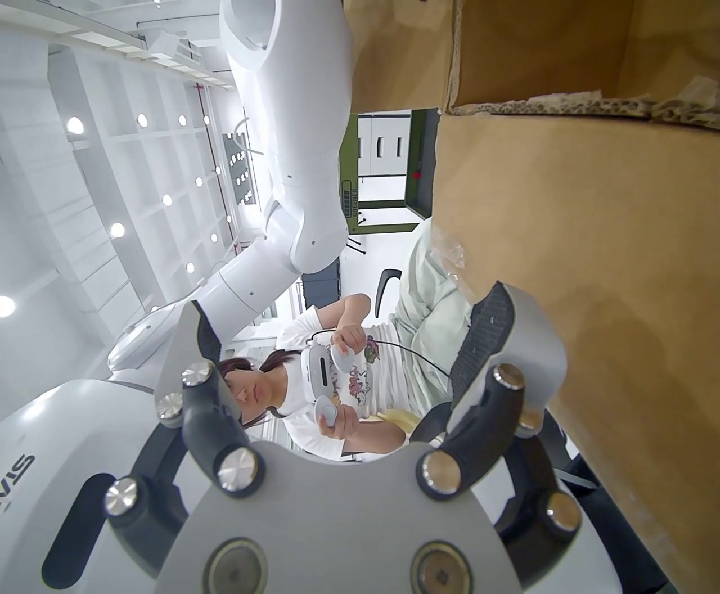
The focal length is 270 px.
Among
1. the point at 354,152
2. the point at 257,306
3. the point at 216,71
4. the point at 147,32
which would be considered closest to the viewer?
the point at 257,306

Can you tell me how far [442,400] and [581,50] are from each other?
2.197 ft

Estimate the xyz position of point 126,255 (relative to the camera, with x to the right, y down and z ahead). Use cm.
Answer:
(-407.7, -56.4, 477.0)

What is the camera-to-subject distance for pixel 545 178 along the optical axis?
0.359 feet

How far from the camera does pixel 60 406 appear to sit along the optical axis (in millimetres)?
213

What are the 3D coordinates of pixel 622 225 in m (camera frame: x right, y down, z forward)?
(0.089, -0.020, 0.080)

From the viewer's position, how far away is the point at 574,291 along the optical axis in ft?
0.332

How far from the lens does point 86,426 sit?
0.653 ft

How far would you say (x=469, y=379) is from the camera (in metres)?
0.083

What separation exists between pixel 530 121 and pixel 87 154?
5.992m

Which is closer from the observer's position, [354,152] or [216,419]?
[216,419]

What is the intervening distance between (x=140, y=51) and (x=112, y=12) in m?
0.699

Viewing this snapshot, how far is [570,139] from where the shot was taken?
9.5 cm

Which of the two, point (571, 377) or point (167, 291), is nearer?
point (571, 377)

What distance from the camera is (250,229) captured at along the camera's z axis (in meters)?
7.120

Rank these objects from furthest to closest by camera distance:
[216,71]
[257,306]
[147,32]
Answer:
[216,71]
[147,32]
[257,306]

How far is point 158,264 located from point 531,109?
6338 mm

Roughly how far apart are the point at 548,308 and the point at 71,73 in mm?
6404

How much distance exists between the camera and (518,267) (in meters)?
0.132

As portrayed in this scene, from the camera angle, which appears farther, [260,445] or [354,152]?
[354,152]

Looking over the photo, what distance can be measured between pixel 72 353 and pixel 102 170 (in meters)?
2.925

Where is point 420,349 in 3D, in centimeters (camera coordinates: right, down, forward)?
(19.0, 17.1, 72.4)

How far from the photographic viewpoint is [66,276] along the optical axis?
3.805m
